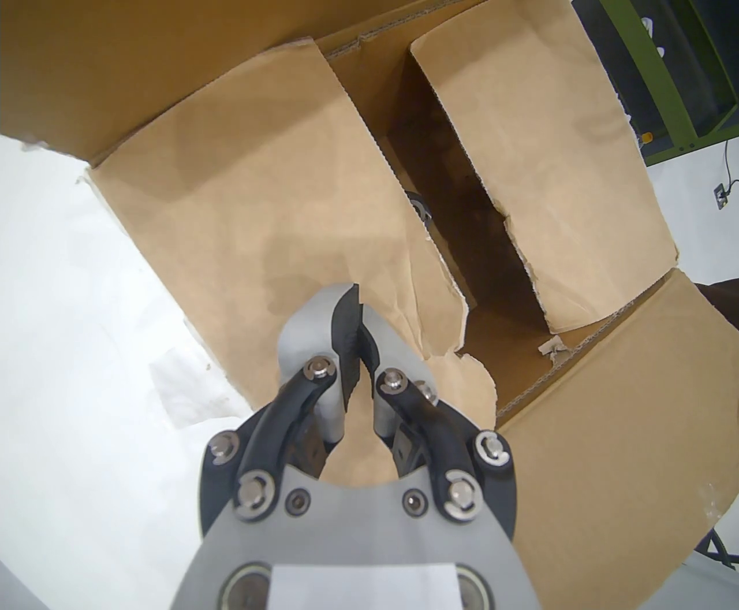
1. Of the two, pixel (x=536, y=213) and pixel (x=241, y=248), which one is farther back?
pixel (x=536, y=213)
2. Pixel (x=302, y=169) or pixel (x=83, y=226), farther from camera?
pixel (x=83, y=226)
3. From the camera, how far is pixel (x=573, y=260)?
7.0 in
4. I'm trying to figure out if pixel (x=253, y=333) or pixel (x=59, y=233) is closer to the camera. Which?
pixel (x=253, y=333)
5. Checking: how far is pixel (x=241, y=248) from pixel (x=302, y=169)?
1.9 in
6. Could you tell me how far apart pixel (x=59, y=233) and pixel (x=536, y=213) really are?
16.2 in
